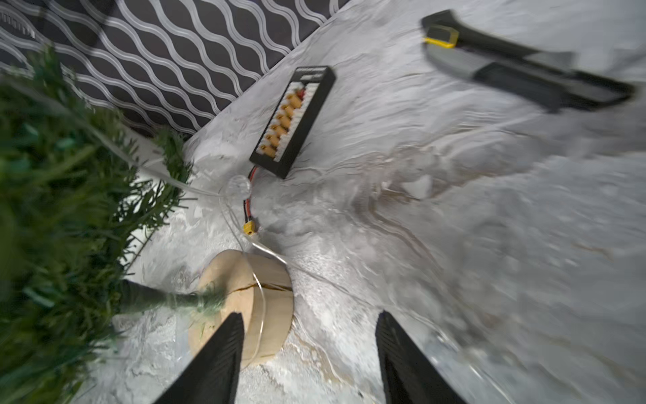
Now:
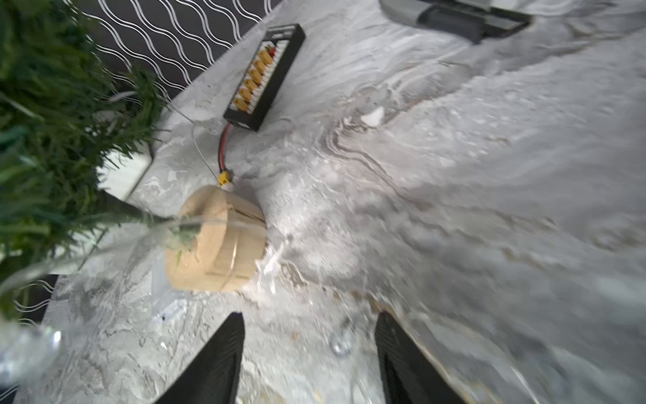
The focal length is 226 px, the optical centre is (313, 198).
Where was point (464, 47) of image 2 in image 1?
[535, 114]
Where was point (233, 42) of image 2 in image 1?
[260, 75]
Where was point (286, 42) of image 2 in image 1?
[316, 85]
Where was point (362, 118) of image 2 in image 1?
[404, 185]
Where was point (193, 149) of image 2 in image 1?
[219, 186]
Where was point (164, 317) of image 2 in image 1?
hidden
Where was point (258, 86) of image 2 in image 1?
[286, 131]
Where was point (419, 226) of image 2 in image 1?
[483, 345]
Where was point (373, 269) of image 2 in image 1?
hidden
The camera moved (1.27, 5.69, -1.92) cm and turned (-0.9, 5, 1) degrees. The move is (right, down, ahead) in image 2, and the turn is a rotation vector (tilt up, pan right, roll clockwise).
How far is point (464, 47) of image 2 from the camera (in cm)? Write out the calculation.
In image 1: (535, 114)
Lens distortion: small, but non-square pixels can throw off triangulation
Depth ≈ 18.4 cm
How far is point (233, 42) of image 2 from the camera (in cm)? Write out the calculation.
In image 1: (260, 75)
Lens distortion: small, but non-square pixels can throw off triangulation
Depth ≈ 48.0 cm
